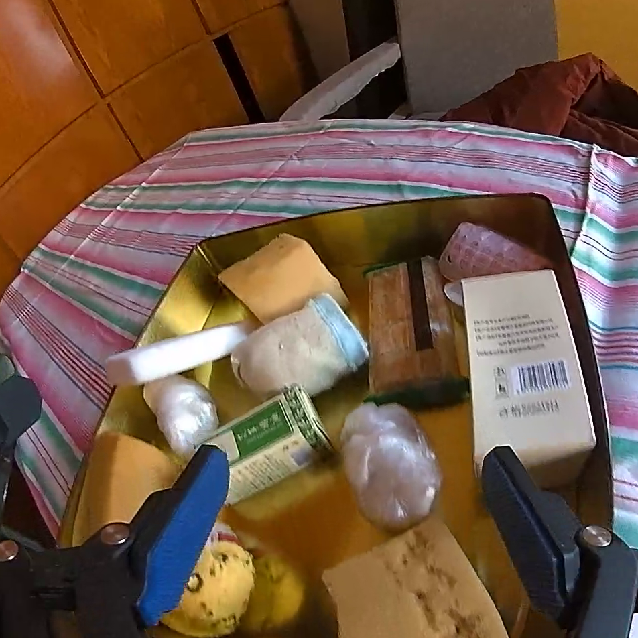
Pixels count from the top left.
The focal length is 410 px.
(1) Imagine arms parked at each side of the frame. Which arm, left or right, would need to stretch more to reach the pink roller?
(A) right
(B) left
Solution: B
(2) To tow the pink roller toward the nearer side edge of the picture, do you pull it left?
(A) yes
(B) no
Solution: B
